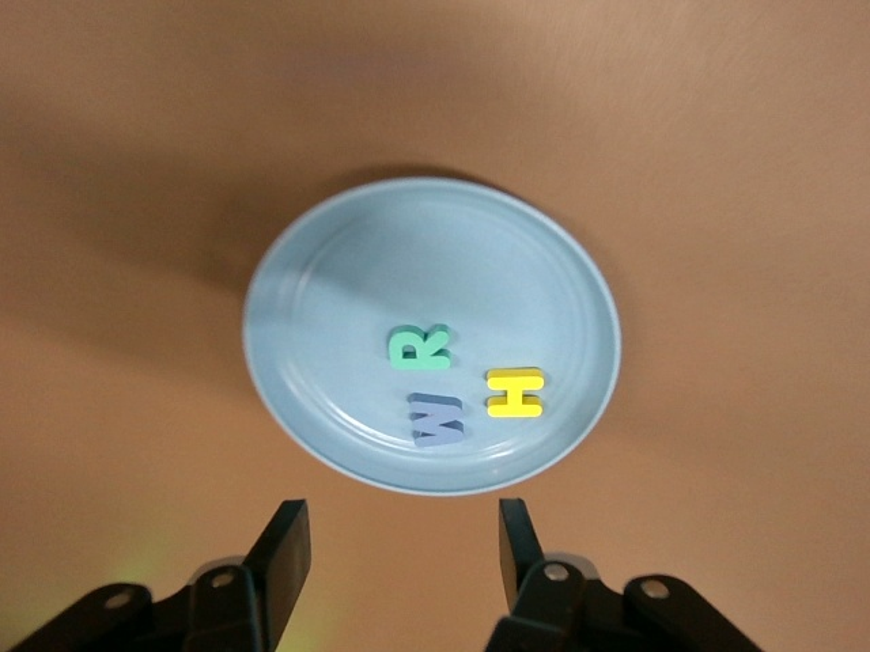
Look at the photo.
From fingertips to the round sky-blue plate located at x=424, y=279, what's the distance, in m? Answer in JSON.

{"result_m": 0.14}

